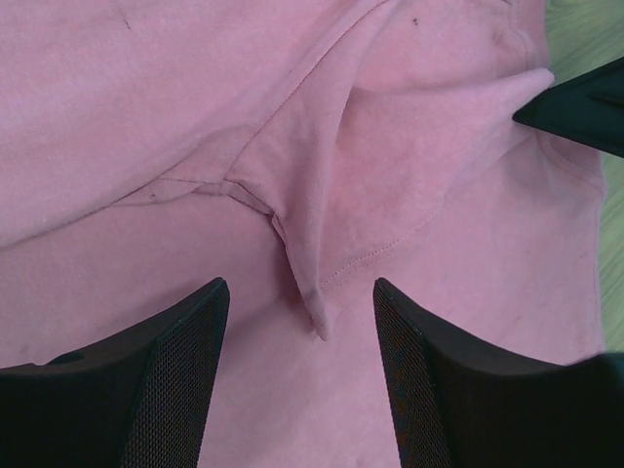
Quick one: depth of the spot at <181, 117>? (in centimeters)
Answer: 15.7
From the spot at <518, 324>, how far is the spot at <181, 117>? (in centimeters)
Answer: 24.1
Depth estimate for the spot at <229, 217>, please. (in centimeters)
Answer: 16.9
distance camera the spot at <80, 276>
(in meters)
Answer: 0.145
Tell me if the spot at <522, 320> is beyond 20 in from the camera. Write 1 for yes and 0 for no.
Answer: 0
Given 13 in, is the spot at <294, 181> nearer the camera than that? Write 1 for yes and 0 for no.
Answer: 1
